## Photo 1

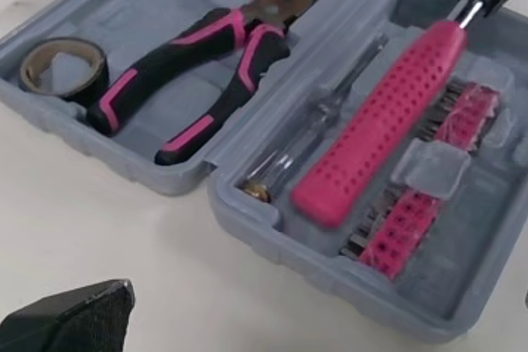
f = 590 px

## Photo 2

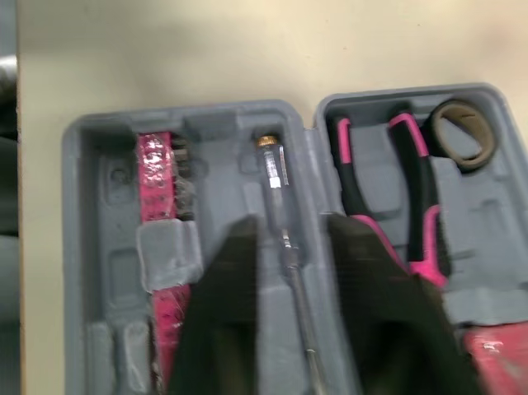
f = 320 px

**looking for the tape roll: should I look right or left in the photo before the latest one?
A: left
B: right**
A

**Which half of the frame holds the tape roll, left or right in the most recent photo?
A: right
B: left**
A

